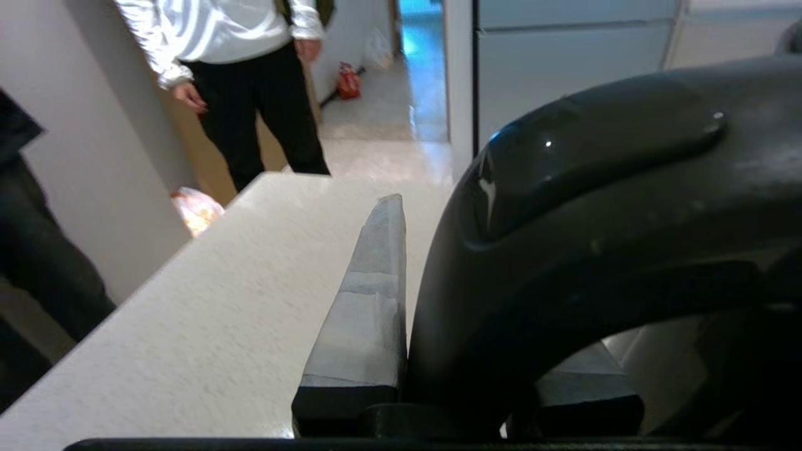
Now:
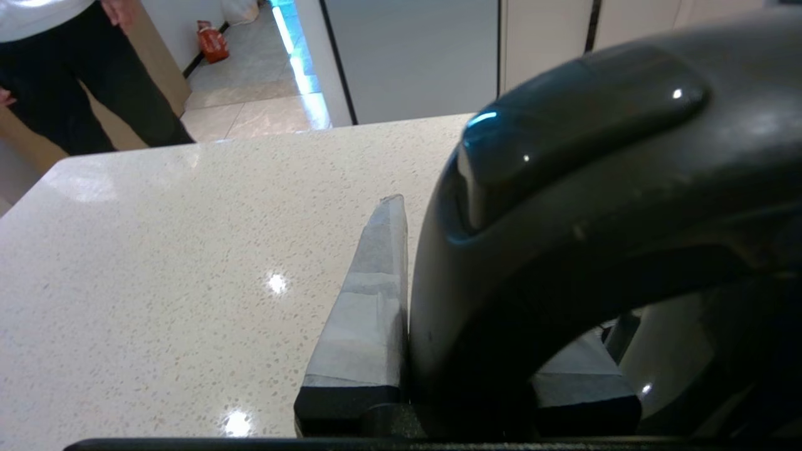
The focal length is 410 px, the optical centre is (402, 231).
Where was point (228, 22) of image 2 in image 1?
[364, 67]
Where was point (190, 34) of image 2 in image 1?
[332, 72]
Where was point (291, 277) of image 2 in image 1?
hidden
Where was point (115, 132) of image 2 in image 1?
[267, 149]
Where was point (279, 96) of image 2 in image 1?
[400, 140]
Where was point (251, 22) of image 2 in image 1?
[384, 69]
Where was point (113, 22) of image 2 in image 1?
[298, 58]
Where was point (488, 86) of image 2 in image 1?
hidden
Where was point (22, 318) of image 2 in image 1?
[245, 319]
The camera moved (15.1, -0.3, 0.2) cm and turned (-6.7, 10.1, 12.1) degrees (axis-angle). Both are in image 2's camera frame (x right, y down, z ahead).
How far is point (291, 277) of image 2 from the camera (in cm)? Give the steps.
Match in image 1: hidden, so can't triangulate
Depth by eye ≈ 37.4 cm
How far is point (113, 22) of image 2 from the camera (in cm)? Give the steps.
Match in image 1: (298, 58)
Lens distortion: small
Without the rotation = (298, 58) rotated by (6.7, -10.1, -12.1) degrees = (163, 21)
Disparity in x = 163 - 113 = 50 px
Pixels from centre = 163 - 402 = -239 px
Depth = (focal length · move right - pixels from centre · move ahead) / disparity = (410 · 15.1 - (-239) · 0.2) / 50 = (6191 - (-47.8)) / 50 = 6238.8 / 50 = 124.8 cm
